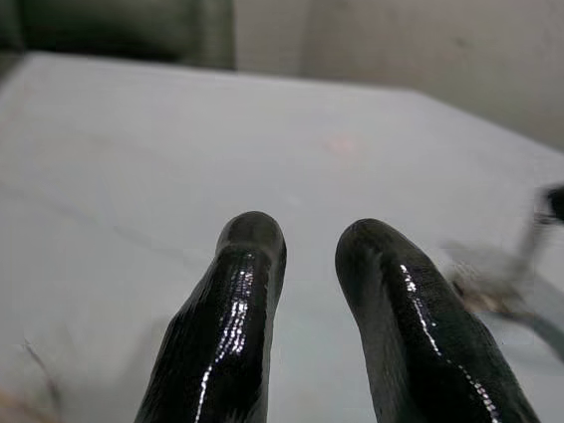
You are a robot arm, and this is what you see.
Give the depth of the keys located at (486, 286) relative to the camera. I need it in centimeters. Approx. 27.1 cm
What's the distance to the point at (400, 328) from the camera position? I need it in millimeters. Approx. 65 mm
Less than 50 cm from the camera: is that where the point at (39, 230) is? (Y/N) Y
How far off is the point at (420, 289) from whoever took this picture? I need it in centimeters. Approx. 6.8 cm
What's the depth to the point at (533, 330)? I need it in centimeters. Approx. 24.1 cm
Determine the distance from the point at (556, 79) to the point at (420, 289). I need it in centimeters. Approx. 97.7 cm
